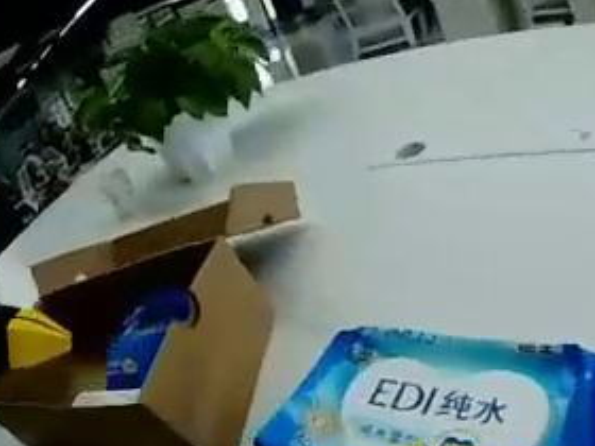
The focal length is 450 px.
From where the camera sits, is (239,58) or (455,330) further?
(239,58)

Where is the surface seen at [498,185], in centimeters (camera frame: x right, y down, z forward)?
(19.1, -3.7, 39.9)

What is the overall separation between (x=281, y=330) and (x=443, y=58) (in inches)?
29.85

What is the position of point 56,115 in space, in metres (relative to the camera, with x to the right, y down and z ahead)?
(-3.407, -1.416, 5.425)

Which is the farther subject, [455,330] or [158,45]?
[158,45]

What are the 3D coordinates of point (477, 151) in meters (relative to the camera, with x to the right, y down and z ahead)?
(0.199, -0.082, 0.472)

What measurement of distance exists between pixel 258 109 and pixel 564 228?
96.6cm

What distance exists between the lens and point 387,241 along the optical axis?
15.94 inches

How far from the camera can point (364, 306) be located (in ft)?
1.132

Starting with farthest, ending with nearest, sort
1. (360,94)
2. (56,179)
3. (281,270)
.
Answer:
(56,179) → (360,94) → (281,270)

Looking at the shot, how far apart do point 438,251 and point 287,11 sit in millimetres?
5953

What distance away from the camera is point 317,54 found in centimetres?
470.5

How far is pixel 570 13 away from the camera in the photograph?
232.2 centimetres

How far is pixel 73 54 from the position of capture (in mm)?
5451

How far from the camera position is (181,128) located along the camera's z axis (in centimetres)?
79.2

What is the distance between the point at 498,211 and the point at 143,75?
610 mm

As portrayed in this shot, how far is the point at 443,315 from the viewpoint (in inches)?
11.75

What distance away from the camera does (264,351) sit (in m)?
0.351

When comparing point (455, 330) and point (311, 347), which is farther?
point (311, 347)

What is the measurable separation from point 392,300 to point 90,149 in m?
5.745

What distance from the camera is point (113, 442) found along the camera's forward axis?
0.909ft

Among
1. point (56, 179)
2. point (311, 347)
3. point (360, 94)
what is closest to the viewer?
point (311, 347)

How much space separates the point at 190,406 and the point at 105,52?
21.642ft
